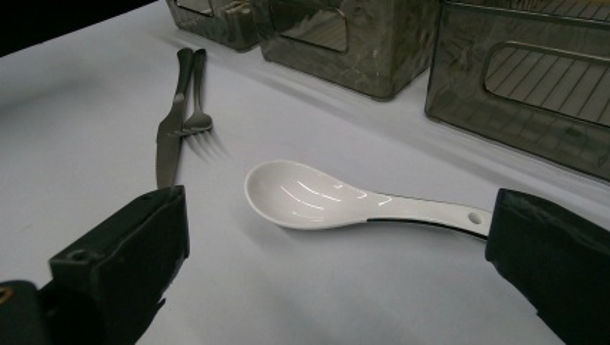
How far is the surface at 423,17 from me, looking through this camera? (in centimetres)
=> The camera sees the surface at 423,17 at a depth of 21.7 centimeters.
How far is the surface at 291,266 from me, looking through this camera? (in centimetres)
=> The camera sees the surface at 291,266 at a depth of 15.5 centimeters.
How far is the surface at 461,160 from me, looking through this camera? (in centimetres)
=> The camera sees the surface at 461,160 at a depth of 18.4 centimeters.
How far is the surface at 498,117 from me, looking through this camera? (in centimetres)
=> The camera sees the surface at 498,117 at a depth of 18.0 centimeters.
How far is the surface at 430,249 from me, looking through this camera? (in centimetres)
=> The camera sees the surface at 430,249 at a depth of 14.9 centimeters.
